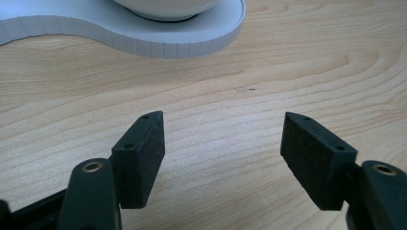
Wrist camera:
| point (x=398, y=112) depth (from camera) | 18.5 centimetres |
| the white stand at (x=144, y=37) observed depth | 15.6 centimetres |
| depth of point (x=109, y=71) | 14.9 centimetres |
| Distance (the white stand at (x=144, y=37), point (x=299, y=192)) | 15.0 centimetres |
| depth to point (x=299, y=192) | 12.4 centimetres |
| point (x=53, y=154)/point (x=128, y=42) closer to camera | point (x=53, y=154) |
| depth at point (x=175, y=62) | 16.7 centimetres |
